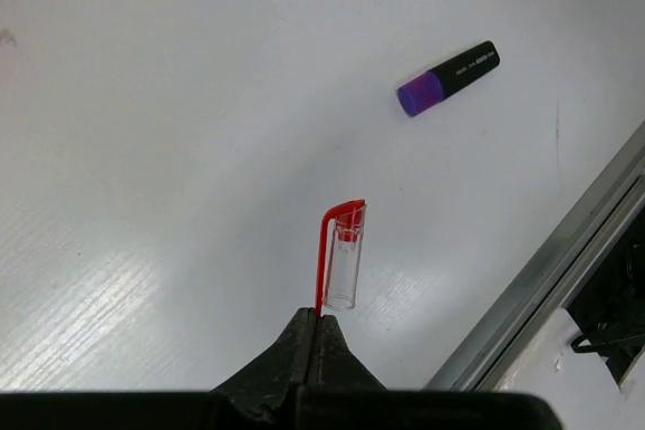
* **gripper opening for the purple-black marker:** 0.025 m
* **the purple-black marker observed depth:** 0.361 m
